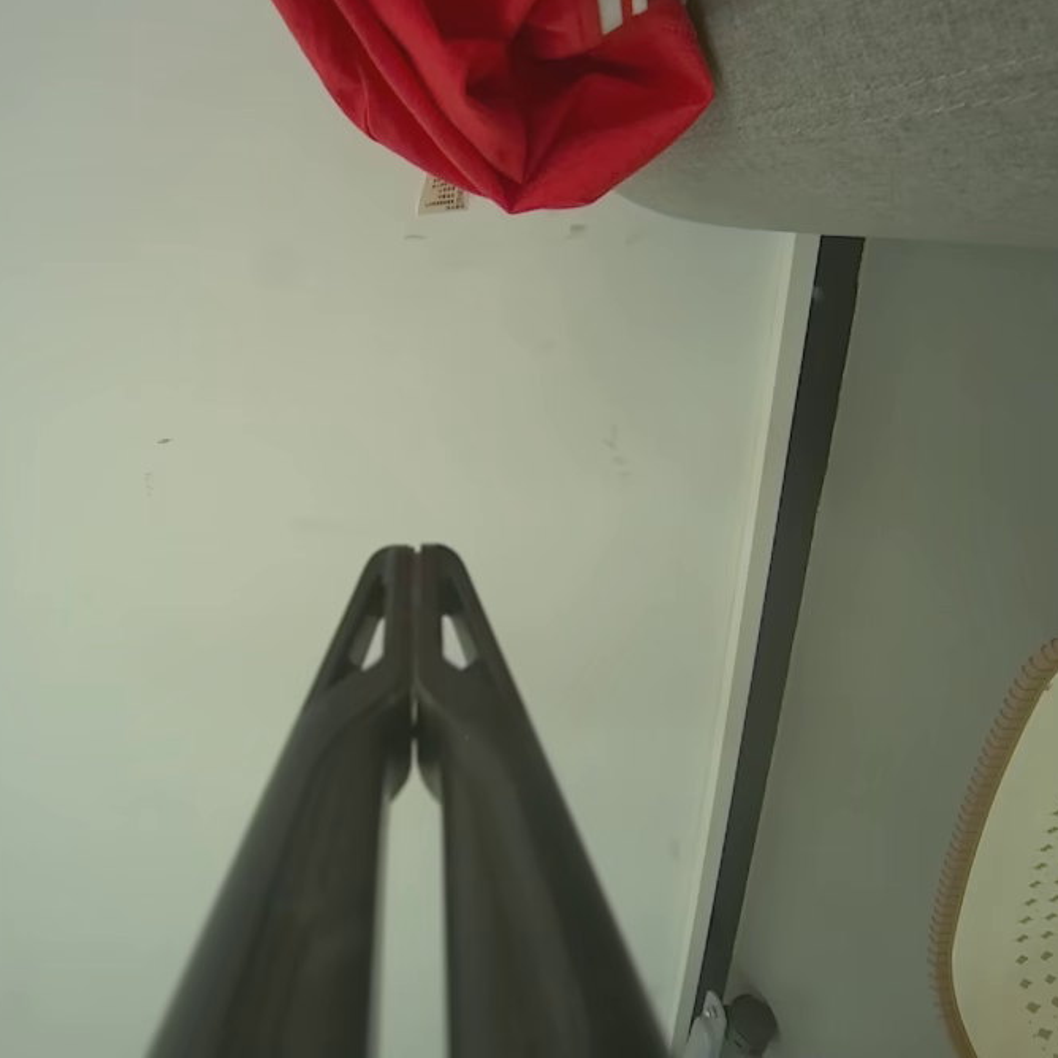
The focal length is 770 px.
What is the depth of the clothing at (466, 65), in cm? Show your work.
Actual size ~ 12.9 cm
Endpoints: (312, 65), (705, 65)
Apparent size = 705 - 312 = 393 px
Distance = focal length * actual size / apparent size = 770 * 12.9 / 393 = 25.3 cm
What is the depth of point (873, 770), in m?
0.696
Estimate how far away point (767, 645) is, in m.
0.800
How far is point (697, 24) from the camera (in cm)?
24.6
